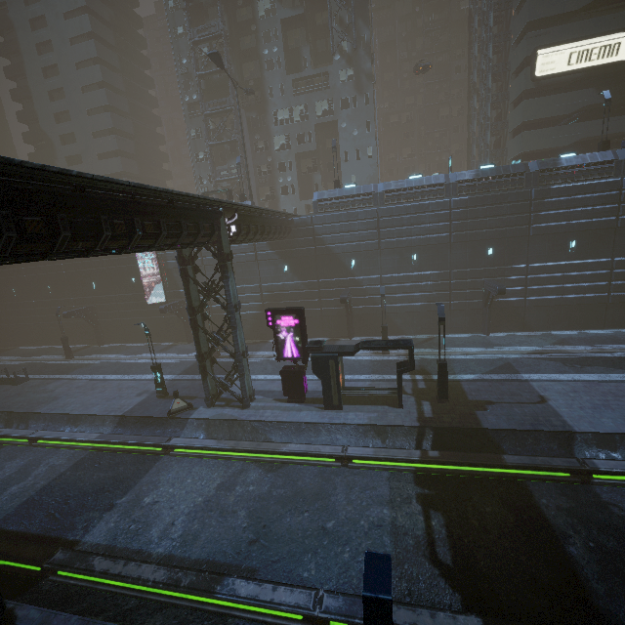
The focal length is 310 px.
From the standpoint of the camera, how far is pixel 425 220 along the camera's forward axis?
27.0 metres

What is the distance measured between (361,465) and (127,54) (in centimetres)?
6738

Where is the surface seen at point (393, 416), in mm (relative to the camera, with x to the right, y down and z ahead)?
(4415, 5699, 17125)

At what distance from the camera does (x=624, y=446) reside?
45.7ft

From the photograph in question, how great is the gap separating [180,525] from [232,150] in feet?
138

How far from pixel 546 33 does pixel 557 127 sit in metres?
8.83

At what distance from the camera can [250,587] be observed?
31.7 feet

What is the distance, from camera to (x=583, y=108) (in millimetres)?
32781

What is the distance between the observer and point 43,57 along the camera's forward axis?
45.4 meters

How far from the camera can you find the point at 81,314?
115ft

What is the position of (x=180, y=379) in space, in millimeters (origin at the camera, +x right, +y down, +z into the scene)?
(-10652, 5385, 25156)

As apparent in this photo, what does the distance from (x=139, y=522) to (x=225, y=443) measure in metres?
4.83

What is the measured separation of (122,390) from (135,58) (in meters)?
56.1

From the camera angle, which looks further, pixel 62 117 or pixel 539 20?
pixel 62 117

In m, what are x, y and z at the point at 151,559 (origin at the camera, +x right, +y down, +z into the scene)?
(-6.00, 9.22, 11.68)

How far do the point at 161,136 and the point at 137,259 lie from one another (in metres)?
35.1

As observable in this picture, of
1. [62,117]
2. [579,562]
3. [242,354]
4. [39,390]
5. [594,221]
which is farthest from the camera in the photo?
[62,117]

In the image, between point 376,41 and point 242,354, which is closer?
point 242,354

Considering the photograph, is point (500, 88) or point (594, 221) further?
point (500, 88)

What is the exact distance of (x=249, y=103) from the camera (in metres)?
41.1

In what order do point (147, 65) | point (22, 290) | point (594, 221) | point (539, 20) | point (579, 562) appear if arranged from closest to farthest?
1. point (579, 562)
2. point (594, 221)
3. point (539, 20)
4. point (22, 290)
5. point (147, 65)

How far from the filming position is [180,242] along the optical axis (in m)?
13.6

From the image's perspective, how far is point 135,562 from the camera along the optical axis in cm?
1085
